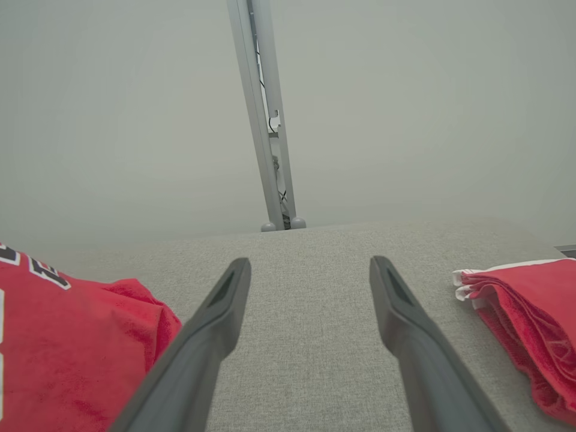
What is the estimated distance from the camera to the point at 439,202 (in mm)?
740

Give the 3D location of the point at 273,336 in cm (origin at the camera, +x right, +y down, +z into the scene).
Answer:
(-1.3, 10.8, 25.8)

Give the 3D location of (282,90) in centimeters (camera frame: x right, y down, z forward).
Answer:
(-1.1, -26.3, 64.6)

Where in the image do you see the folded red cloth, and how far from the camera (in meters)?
[570, 324], 0.172 meters

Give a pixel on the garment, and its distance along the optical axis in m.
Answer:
(42, 341), 0.147 m

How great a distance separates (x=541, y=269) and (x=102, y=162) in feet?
2.687

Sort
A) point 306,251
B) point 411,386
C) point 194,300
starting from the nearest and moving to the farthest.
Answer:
point 411,386
point 194,300
point 306,251

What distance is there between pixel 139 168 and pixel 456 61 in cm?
72.4

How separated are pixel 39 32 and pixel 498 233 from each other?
0.875 metres

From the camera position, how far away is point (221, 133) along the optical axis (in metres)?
0.681

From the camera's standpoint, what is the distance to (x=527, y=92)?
0.616 meters

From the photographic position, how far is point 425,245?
0.373 metres

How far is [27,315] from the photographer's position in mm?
149

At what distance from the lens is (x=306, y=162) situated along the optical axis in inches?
28.06

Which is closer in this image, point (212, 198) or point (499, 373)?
point (499, 373)

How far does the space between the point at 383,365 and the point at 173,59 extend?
0.657 m

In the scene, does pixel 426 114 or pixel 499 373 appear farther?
pixel 426 114

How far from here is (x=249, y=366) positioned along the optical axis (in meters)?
0.233

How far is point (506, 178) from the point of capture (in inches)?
27.63
